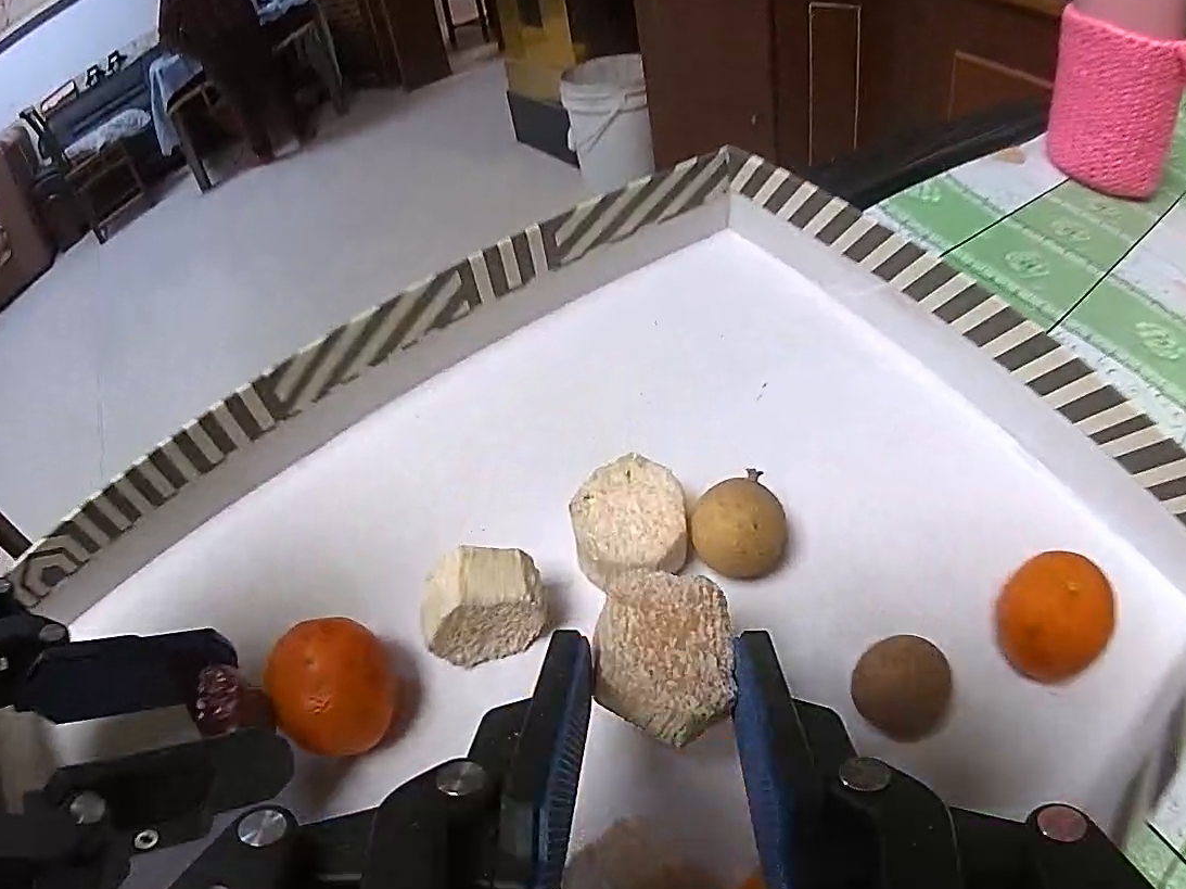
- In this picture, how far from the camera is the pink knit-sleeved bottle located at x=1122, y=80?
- ~23.4 centimeters.
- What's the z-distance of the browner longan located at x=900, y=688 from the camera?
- ~12.6 centimeters.
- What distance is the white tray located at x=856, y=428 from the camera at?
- ~18.8 centimeters.
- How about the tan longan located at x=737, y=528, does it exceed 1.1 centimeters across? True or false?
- True.
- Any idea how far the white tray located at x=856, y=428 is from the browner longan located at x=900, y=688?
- ~8.6 centimeters.
